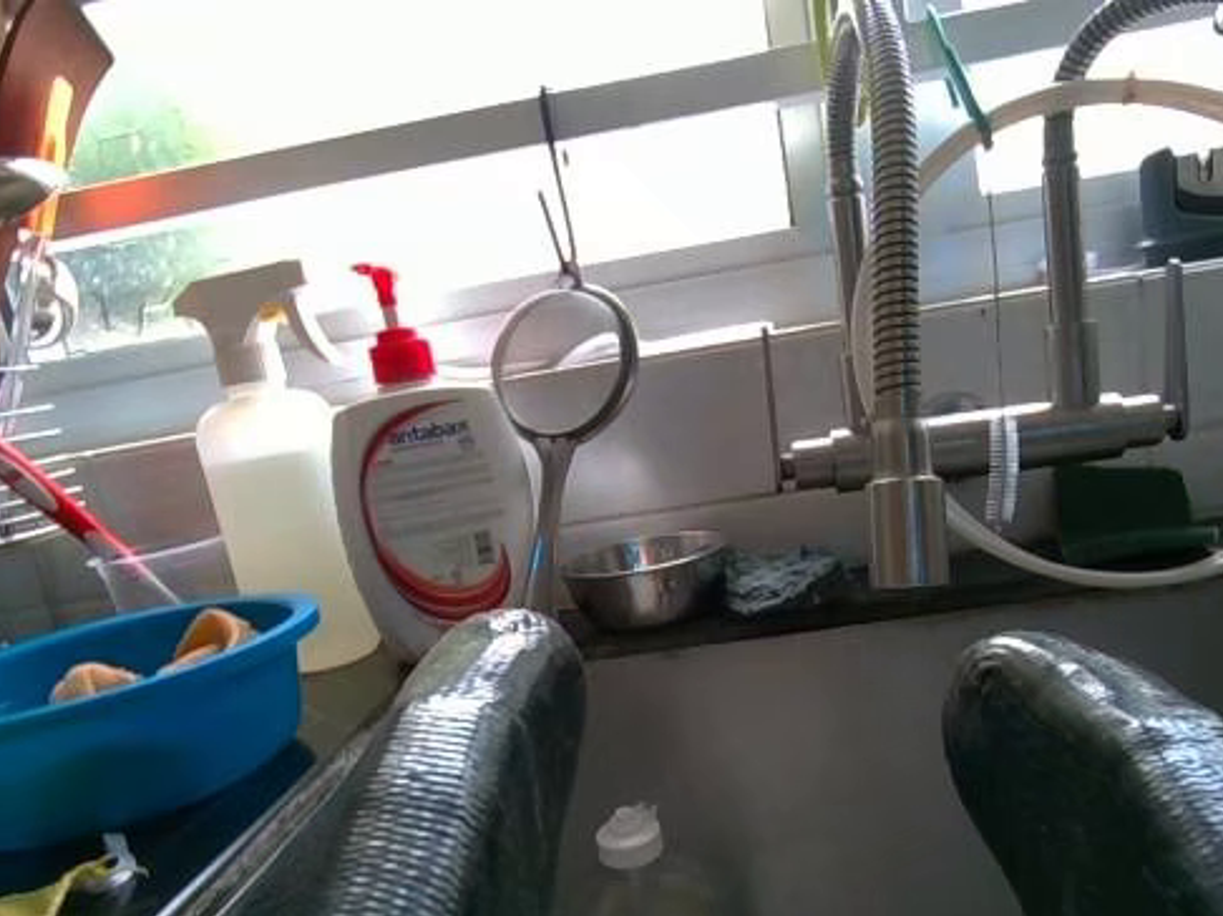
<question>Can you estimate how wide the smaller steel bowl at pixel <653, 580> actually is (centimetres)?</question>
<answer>7.5 cm</answer>
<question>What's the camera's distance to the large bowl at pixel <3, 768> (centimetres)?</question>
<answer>32.3 cm</answer>
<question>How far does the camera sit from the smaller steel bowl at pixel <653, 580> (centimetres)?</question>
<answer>48.5 cm</answer>
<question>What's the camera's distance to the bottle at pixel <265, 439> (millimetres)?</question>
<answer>500 mm</answer>
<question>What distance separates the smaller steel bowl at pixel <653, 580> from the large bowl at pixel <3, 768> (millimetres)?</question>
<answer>267 mm</answer>
